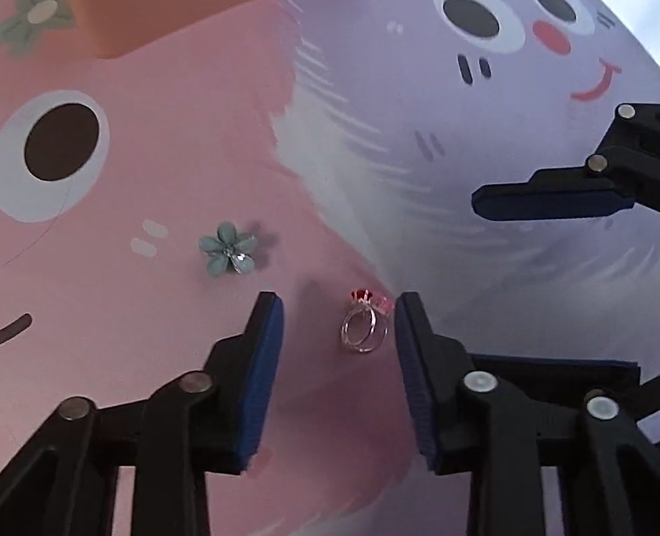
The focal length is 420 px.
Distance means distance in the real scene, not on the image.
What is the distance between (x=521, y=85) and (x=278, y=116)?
15.3 cm

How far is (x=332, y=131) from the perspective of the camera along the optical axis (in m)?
0.190

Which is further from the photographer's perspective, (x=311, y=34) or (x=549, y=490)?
(x=311, y=34)

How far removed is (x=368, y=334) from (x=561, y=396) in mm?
80

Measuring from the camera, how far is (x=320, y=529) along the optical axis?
0.146 m

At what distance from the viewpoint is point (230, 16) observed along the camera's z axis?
199mm

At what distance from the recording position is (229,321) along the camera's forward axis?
0.529 ft

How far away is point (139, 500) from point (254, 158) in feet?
0.498

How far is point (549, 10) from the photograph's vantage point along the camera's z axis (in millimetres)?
254

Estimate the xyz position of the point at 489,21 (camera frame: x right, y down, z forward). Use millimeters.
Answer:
(110, -164, 233)

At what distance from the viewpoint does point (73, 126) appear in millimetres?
168

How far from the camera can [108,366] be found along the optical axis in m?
0.148

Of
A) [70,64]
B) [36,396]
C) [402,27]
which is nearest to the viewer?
[36,396]

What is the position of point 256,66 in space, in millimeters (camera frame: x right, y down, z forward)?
(-38, -101, 193)

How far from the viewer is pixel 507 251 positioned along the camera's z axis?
189mm

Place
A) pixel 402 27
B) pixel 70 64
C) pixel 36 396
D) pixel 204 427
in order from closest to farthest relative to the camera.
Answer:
pixel 204 427 < pixel 36 396 < pixel 70 64 < pixel 402 27

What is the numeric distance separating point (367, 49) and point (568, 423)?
207 mm

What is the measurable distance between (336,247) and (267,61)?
105mm

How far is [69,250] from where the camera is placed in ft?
0.509

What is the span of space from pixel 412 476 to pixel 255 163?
15.1cm

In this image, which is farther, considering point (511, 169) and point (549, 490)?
point (511, 169)

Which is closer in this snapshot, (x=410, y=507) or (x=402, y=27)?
(x=410, y=507)

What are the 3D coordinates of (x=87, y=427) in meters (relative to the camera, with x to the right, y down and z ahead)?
(-0.048, 0.034, 0.070)
